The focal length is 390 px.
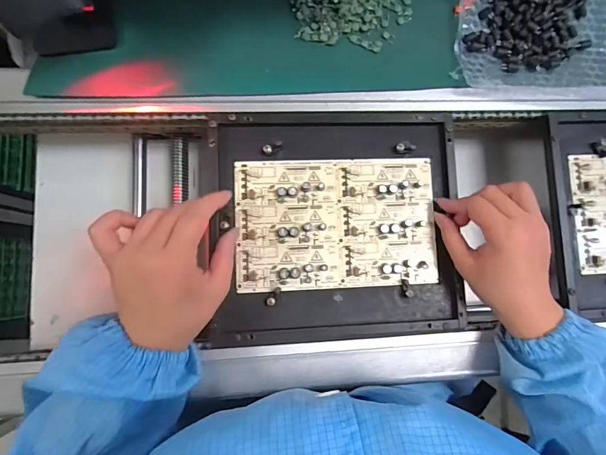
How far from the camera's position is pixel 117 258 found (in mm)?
340

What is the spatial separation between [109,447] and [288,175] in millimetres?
279

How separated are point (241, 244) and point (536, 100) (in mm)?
371

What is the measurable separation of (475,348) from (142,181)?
0.425 meters

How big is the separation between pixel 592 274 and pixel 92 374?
0.488 m

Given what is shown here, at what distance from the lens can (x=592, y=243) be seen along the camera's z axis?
1.292ft

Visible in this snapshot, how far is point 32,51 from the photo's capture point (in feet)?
1.432

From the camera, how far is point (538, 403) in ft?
1.095

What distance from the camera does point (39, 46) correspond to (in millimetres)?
432

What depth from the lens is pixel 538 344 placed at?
32.2 centimetres

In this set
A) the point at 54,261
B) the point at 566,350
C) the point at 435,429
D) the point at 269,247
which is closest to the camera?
the point at 435,429

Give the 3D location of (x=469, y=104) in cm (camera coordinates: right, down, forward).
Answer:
(19.0, -14.0, 41.9)

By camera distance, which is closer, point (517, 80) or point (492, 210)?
point (492, 210)

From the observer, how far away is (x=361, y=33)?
1.389ft

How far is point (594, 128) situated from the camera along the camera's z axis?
1.334 feet

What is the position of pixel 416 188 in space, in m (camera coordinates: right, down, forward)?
(0.125, -0.042, 0.407)

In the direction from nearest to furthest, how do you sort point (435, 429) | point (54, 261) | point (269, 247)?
point (435, 429) < point (269, 247) < point (54, 261)

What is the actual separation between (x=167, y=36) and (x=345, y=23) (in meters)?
0.190

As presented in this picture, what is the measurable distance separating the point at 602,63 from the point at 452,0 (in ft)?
0.637

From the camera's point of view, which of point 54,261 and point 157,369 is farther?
point 54,261

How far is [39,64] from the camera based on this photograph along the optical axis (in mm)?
429

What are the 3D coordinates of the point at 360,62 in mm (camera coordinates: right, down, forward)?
(65, -180, 417)
